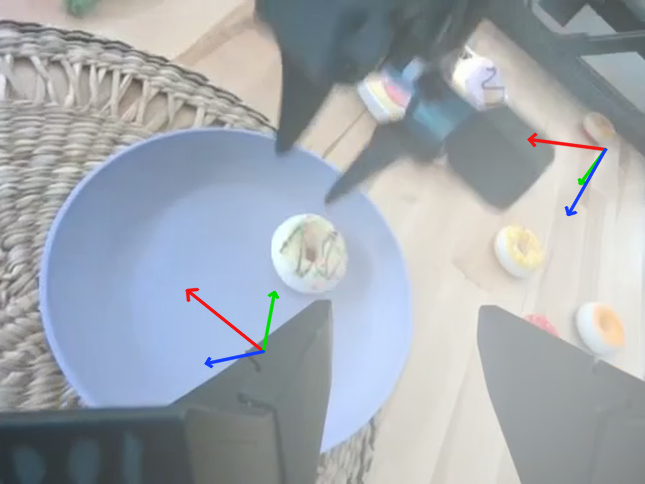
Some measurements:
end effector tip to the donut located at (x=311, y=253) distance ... 6.5 inches.
